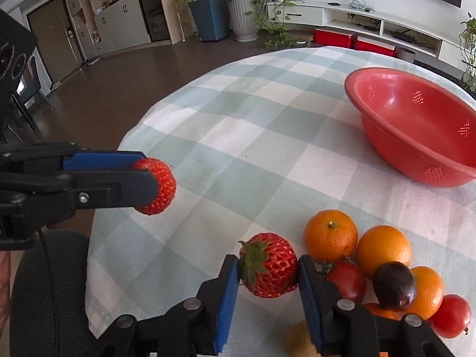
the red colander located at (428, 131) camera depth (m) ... 0.235
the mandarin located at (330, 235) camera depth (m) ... 0.141
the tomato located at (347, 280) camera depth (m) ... 0.127
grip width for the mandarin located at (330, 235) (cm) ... 3.7
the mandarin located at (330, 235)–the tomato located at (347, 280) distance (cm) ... 3.1
